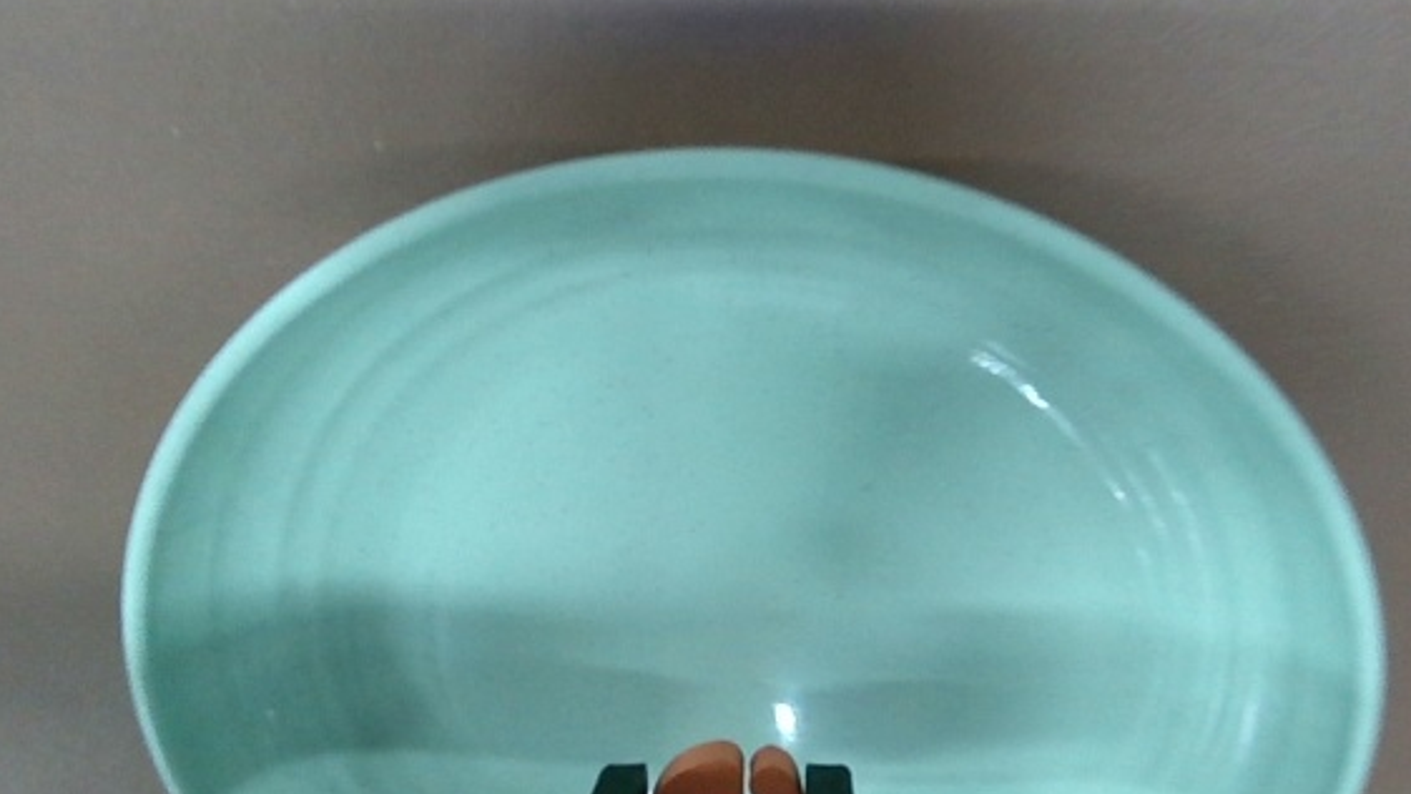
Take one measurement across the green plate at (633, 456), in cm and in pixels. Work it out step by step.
True size ≈ 17.8 cm
Edges: (136, 512), (1374, 593)
Size in the image = √((1374 − 136)² + (593 − 512)²) = 1241 px
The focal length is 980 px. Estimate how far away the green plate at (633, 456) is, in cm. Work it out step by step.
Depth = focal length × true size / size in the image = 980 × 17.8 / 1241 = 14.1 cm
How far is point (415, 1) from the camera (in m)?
0.13
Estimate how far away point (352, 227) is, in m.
0.14
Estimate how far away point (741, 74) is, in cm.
13.3
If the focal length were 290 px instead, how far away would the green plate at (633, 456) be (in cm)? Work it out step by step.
Depth = focal length × true size / size in the image = 290 × 17.8 / 1241 = 4.2 cm
